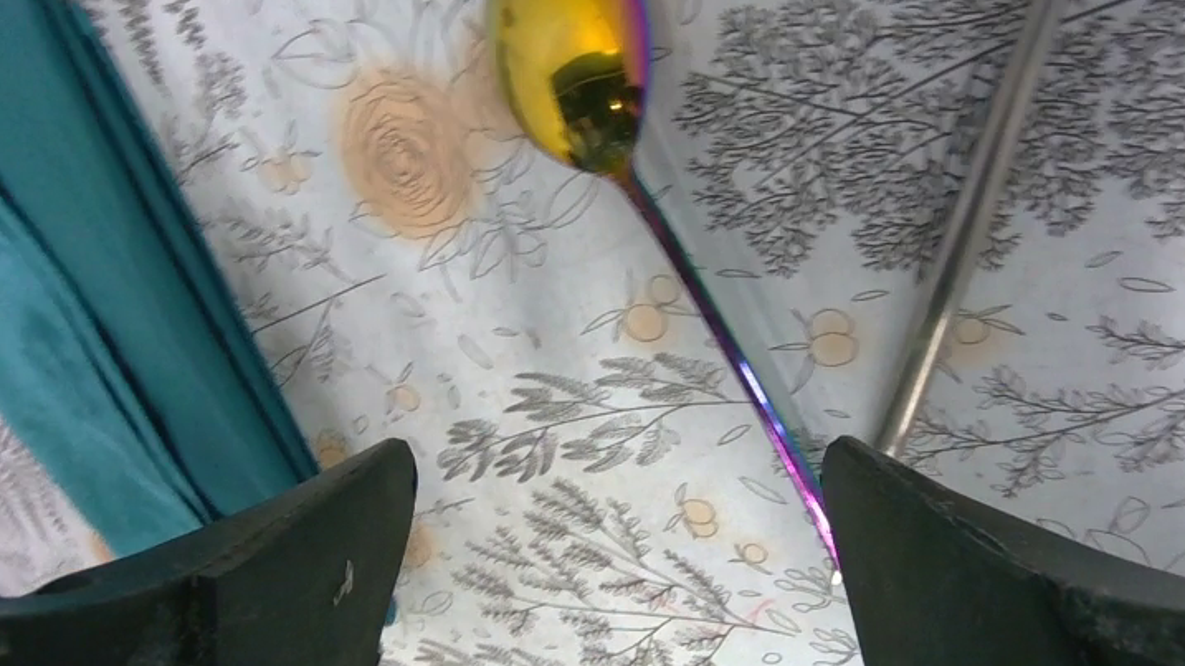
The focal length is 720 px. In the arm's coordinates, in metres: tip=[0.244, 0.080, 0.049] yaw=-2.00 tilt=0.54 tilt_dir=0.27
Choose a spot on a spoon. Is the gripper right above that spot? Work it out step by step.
Spoon: pixel (569, 19)
Spot straight below the gripper: (683, 359)
Error right in the image ≈ -0.024 m
Error up in the image ≈ 0.080 m
Image right, in the arm's axes = (cos(yaw), sin(yaw)) = (cos(-2.00), sin(-2.00)) = (-0.416, -0.909)
Image up, in the arm's axes = (-sin(yaw), cos(yaw)) = (0.909, -0.416)
Move = error right × image right + error up × image up = -0.024 × (-0.416, -0.909) + 0.080 × (0.909, -0.416) = (0.083, -0.011) m
New position = tip + move = (0.244, 0.080) + (0.083, -0.011) = (0.327, 0.069) m
Length of the move = √(0.083² + (-0.011)²) = 0.084 m
Lined up (within 0.02 m)? 0.084 ≥ 0.02, so no
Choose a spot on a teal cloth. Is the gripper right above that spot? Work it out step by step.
Teal cloth: pixel (71, 298)
Spot straight below the gripper: (683, 359)
Error right in the image ≈ -0.235 m
Error up in the image ≈ -0.011 m (measured in the arm's xy plane; from this camera angle, the point appears above the landing spot)
Image right, in the arm's axes = (cos(yaw), sin(yaw)) = (cos(-2.00), sin(-2.00)) = (-0.416, -0.909)
Image up, in the arm's axes = (-sin(yaw), cos(yaw)) = (0.909, -0.416)
Move = error right × image right + error up × image up = -0.235 × (-0.416, -0.909) + (-0.011) × (0.909, -0.416) = (0.088, 0.218) m
New position = tip + move = (0.244, 0.080) + (0.088, 0.218) = (0.332, 0.298) m
Length of the move = √(0.088² + 0.218²) = 0.235 m
Lined up (within 0.02 m)? 0.235 ≥ 0.02, so no
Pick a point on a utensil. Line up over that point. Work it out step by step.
Utensil: pixel (992, 159)
Spot straight below the gripper: (683, 359)
Error right in the image ≈ 0.063 m
Error up in the image ≈ 0.055 m
Image right, in the arm's axes = (cos(yaw), sin(yaw)) = (cos(-2.00), sin(-2.00)) = (-0.416, -0.909)
Image up, in the arm's axes = (-sin(yaw), cos(yaw)) = (0.909, -0.416)
Move = error right × image right + error up × image up = 0.063 × (-0.416, -0.909) + 0.055 × (0.909, -0.416) = (0.024, -0.080) m
New position = tip + move = (0.244, 0.080) + (0.024, -0.080) = (0.268, 0.000) m
Length of the move = √(0.024² + (-0.080)²) = 0.084 m
Lined up before moving (within 0.02 m)? 0.084 ≥ 0.02, so no
